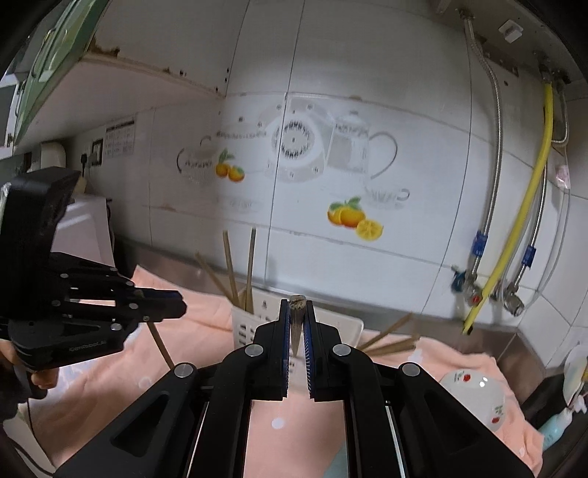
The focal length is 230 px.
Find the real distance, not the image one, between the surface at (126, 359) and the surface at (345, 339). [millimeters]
397 millimeters
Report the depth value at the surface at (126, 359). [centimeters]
29.9 centimeters
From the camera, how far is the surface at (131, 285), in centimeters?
15.1 centimeters
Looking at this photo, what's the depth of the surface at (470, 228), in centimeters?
31.3 centimeters
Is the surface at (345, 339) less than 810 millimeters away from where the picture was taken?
Yes
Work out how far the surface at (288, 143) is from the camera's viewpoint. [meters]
0.352 meters
